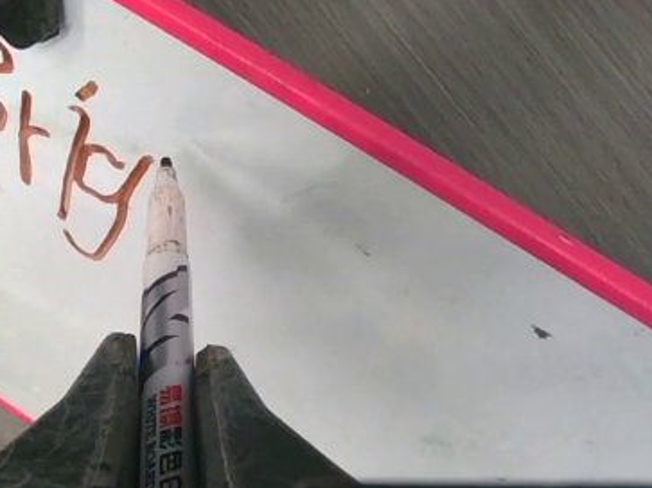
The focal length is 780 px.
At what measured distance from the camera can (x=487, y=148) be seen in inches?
15.61

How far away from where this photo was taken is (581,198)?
0.400 metres

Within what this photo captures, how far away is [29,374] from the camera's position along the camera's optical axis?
1.093 ft

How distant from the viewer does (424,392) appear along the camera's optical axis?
218 millimetres

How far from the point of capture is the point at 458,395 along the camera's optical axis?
21.3 centimetres

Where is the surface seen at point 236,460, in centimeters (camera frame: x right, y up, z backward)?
(-1.0, -2.5, -8.7)

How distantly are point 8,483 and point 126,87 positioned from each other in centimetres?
12.1

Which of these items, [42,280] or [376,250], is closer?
[376,250]

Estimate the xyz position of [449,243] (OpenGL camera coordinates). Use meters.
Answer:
(0.026, 0.000, -0.176)

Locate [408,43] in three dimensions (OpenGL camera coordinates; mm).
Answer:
(38, 97, -392)

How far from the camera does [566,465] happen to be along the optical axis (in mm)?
214

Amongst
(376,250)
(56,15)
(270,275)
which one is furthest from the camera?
(270,275)

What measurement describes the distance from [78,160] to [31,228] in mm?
48

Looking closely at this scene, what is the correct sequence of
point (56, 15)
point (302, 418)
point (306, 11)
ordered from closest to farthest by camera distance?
point (56, 15) < point (302, 418) < point (306, 11)

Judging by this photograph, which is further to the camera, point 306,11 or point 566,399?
point 306,11

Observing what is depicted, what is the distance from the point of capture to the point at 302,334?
8.78 inches

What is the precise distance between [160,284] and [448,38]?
0.928ft

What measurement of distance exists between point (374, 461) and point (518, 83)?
21.6 cm

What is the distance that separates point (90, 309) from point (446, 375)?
0.413 feet

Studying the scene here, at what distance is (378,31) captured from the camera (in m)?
0.391

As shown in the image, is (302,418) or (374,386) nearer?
(374,386)

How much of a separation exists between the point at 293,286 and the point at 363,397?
45 millimetres

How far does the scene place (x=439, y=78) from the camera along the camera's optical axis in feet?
1.291
